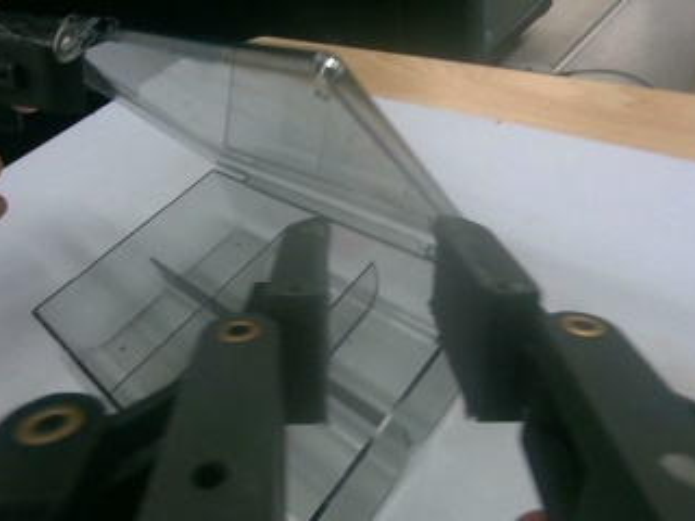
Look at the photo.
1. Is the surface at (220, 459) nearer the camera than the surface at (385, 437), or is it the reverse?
the surface at (220, 459)
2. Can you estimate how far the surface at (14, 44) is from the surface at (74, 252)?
~196 millimeters
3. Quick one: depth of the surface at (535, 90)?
~376 millimeters
